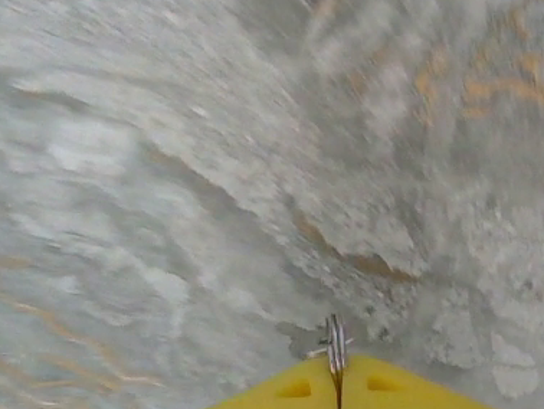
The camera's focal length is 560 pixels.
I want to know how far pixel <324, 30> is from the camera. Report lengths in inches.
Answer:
5.6
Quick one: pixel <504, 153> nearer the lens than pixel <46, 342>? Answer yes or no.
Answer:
Yes
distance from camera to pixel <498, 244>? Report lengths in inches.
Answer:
5.4
